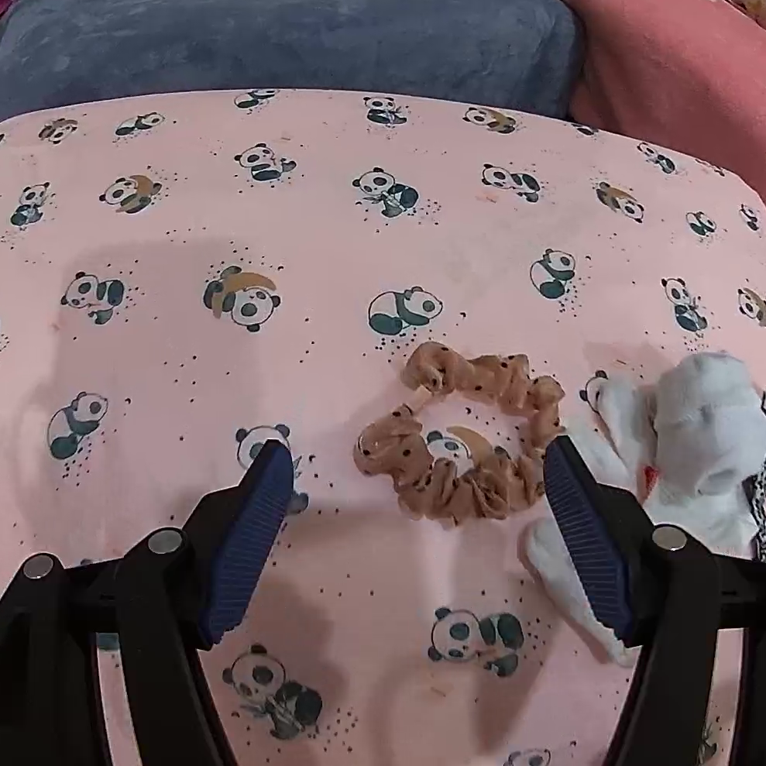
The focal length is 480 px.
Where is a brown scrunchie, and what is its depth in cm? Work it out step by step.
Position in the image: (501, 484)
Edges: (445, 519), (468, 360)
Apparent span = √((468 - 445)² + (519 - 360)²) = 161 px
True span ≈ 6.1 cm
Distance = focal length × true span / apparent span = 480 × 6.1 / 161 = 18.2 cm
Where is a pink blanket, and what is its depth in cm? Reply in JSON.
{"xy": [681, 71], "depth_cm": 41.5}
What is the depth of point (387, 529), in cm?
15.4
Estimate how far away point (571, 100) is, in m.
0.61
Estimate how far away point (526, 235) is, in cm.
23.8
